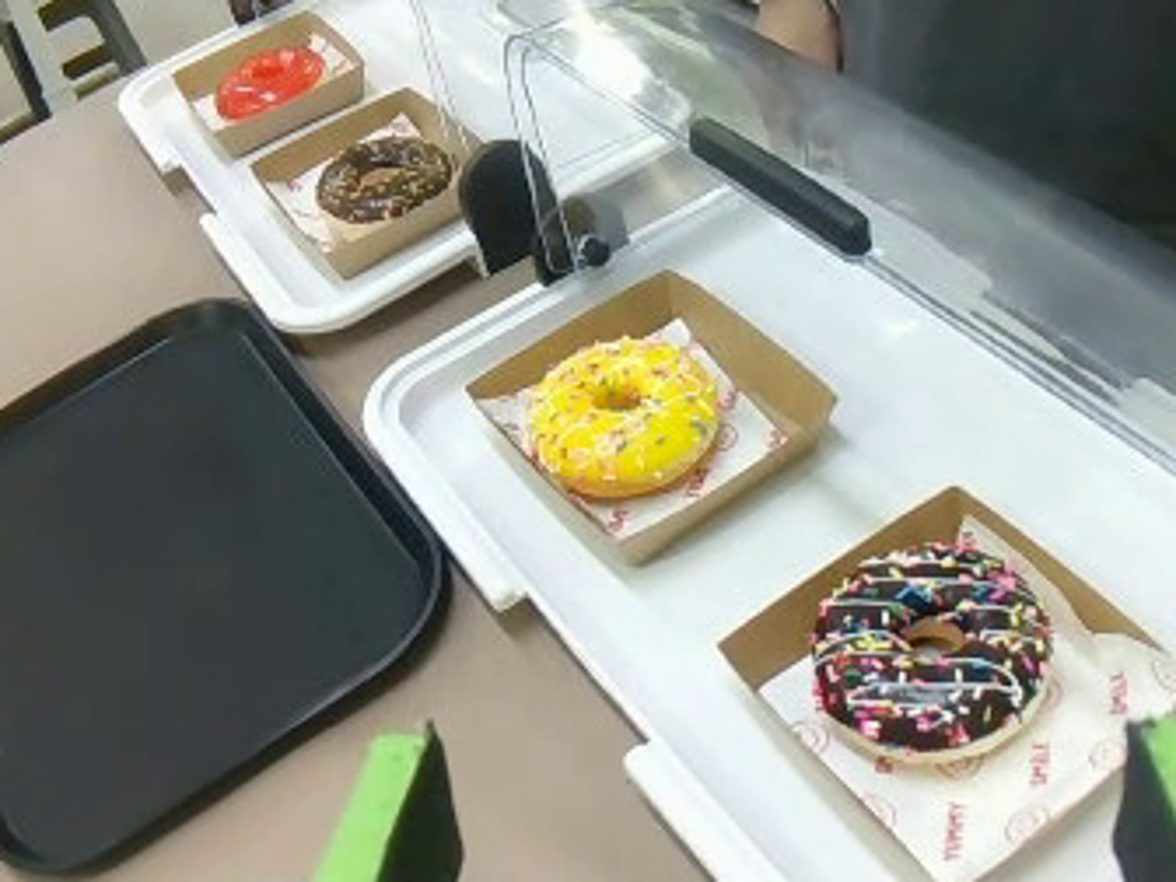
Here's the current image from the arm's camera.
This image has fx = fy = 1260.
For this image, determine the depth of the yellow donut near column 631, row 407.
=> About 23.6 in.
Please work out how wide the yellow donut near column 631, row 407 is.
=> About 3.5 in, judging by the image.
